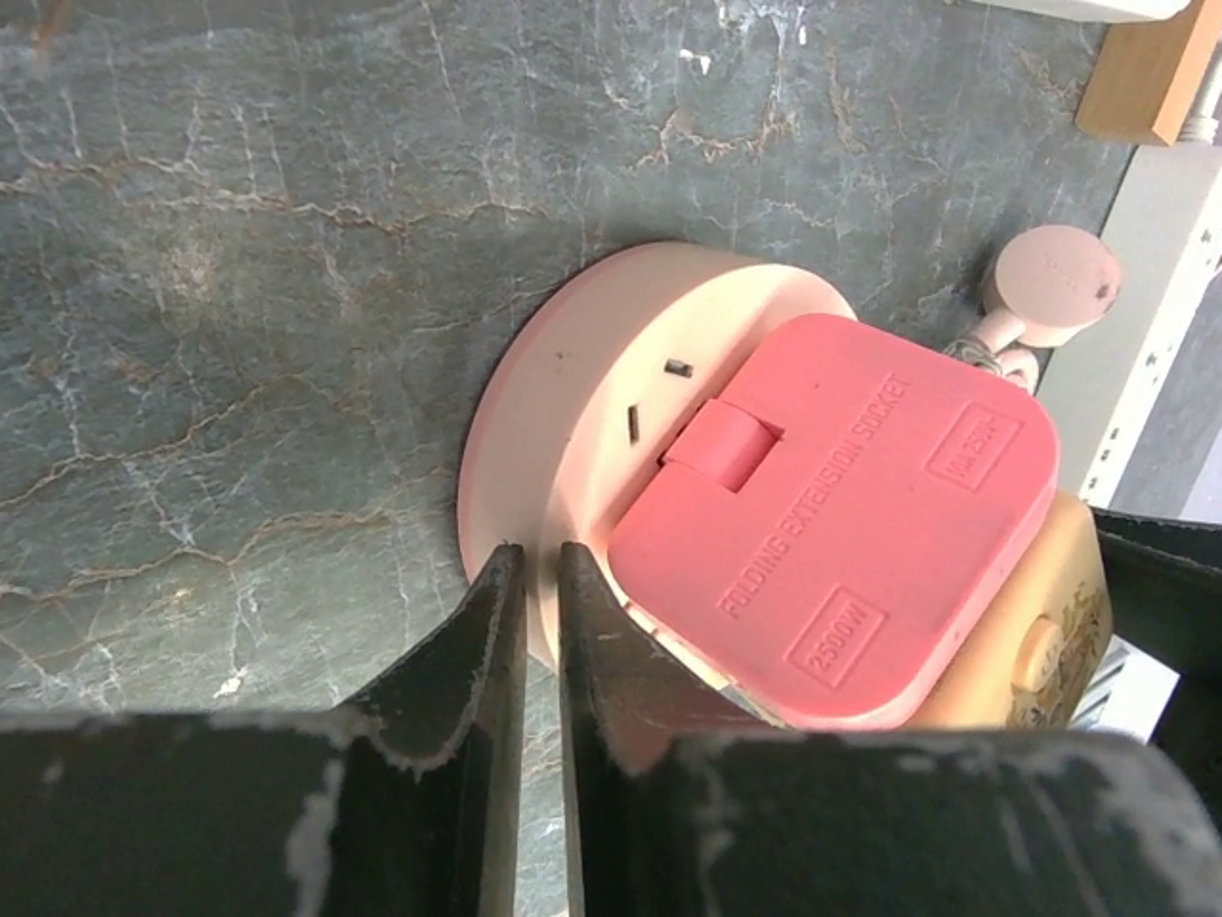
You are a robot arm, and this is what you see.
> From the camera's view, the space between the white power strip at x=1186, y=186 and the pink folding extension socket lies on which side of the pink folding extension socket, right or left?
Right
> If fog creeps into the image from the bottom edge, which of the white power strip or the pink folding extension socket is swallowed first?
The pink folding extension socket
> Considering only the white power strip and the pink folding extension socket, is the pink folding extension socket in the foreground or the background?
The foreground
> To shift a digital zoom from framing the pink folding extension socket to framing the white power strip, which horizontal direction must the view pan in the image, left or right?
Right
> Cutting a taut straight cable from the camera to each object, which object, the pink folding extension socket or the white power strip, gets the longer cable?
The white power strip
